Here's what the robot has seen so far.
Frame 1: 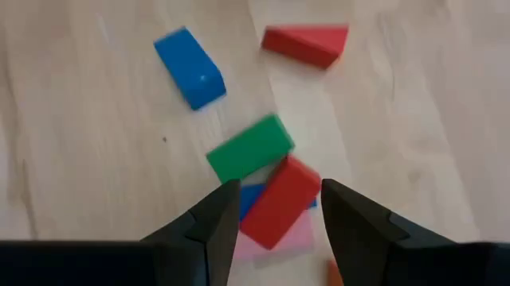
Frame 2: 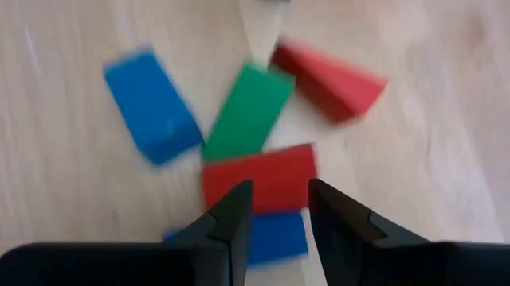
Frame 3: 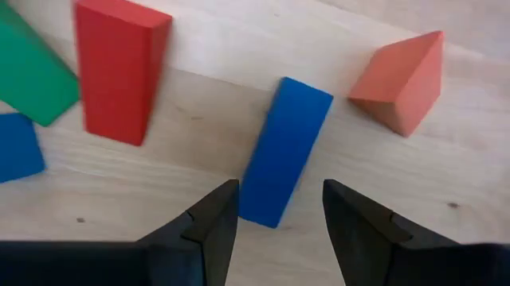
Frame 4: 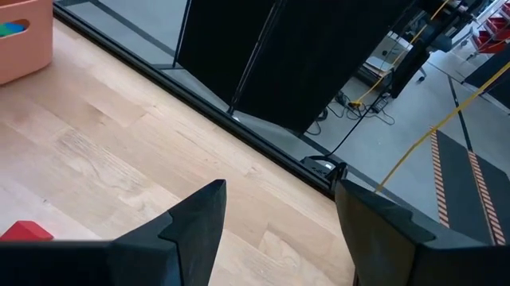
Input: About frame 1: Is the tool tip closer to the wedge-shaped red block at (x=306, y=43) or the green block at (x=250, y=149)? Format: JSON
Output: {"result": "green block"}
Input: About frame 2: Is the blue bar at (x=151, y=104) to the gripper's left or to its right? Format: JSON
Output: {"result": "left"}
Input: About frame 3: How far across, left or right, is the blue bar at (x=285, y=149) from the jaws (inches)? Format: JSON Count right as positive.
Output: {"right_in": 0.1}
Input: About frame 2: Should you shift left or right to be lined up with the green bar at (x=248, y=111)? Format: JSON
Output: {"result": "left"}
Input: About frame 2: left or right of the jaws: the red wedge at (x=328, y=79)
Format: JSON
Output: {"result": "right"}
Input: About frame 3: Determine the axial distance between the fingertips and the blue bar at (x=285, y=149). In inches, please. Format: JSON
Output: {"result_in": 0.7}
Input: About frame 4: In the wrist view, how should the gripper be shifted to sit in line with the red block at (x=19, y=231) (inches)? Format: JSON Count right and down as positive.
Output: {"right_in": -9.8, "down_in": 4.6}
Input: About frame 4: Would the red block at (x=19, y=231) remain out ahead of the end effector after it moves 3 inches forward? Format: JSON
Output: {"result": true}
